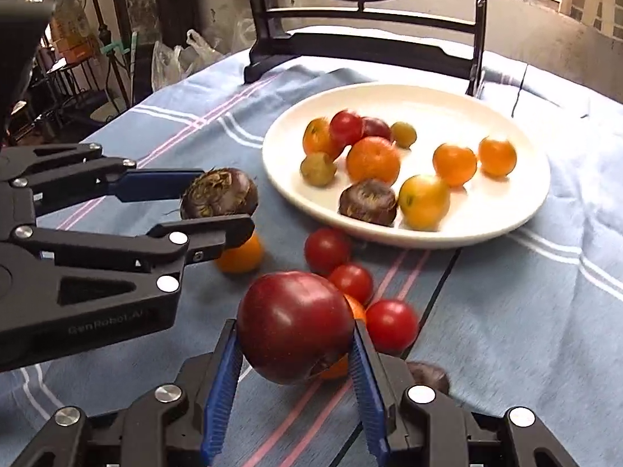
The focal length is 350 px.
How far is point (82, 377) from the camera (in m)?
0.186
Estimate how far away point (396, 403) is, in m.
0.077
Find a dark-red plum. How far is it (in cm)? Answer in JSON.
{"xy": [294, 324], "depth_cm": 10.1}
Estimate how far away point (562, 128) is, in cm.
33.4
